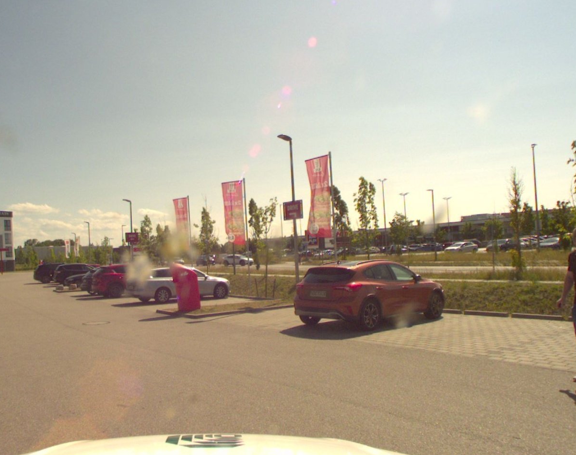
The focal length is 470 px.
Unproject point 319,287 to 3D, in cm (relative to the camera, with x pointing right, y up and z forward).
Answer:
(61, -131, 1045)

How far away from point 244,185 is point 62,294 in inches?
504

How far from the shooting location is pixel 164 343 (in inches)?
342

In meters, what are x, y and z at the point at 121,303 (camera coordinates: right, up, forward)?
(-7.01, -3.12, 18.35)

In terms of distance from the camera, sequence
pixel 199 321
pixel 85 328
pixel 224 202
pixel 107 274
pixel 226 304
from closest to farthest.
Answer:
pixel 85 328 → pixel 199 321 → pixel 226 304 → pixel 107 274 → pixel 224 202

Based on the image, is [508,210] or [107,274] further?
[508,210]

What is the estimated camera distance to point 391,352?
25.7ft

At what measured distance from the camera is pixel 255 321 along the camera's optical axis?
11.8 metres

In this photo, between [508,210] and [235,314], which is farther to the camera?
[508,210]

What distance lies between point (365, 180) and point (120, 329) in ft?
42.2

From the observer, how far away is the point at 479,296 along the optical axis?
20.0 m

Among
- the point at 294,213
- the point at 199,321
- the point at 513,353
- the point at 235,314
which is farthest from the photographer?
the point at 294,213

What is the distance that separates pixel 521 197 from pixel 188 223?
69.2 feet

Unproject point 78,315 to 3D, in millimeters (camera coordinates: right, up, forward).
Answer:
(-6812, -2818, 13994)

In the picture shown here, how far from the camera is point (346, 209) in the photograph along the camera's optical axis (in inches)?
1323

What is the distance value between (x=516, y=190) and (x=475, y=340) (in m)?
18.2

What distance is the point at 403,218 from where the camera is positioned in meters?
55.7

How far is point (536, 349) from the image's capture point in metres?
8.12

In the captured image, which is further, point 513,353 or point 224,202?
point 224,202

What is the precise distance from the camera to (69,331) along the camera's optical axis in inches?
410

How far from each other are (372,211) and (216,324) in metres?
10.4

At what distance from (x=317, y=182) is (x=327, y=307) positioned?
14481mm

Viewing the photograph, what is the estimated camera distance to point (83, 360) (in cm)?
706
